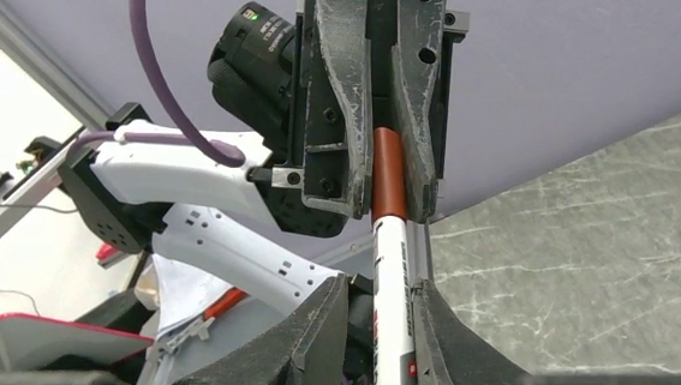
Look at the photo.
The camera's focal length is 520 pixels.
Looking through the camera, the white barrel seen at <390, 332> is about 0.12 m away.
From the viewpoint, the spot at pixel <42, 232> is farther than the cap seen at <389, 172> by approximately 2.65 m.
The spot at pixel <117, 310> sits 1.19 m from the camera.
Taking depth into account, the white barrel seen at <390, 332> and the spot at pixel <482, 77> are 0.63 m apart.
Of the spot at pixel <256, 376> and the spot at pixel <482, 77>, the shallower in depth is the spot at pixel <256, 376>.
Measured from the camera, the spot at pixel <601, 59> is 0.67 m away.
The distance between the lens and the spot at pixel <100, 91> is 0.75 m.
